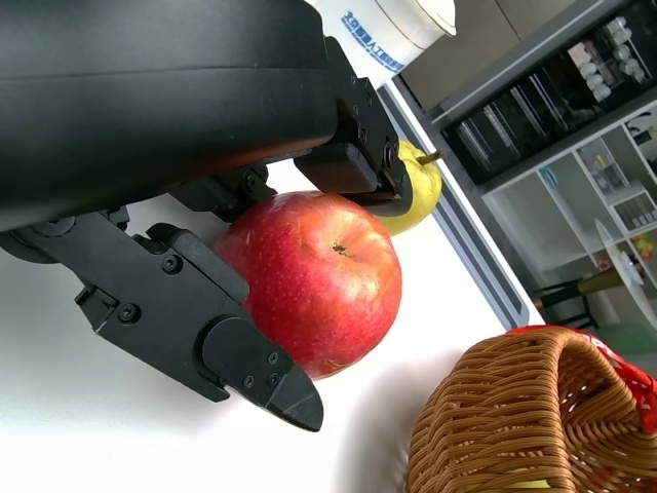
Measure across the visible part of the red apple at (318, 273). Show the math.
Physical size ≈ 6.3 cm
Edge pixels: (270, 200), (370, 350)
Apparent size = sqrt((370 - 270)^2 + (350 - 200)^2) = 180 px
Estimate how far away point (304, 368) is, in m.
0.133
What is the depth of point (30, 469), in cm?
10.3
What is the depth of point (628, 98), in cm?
296.4
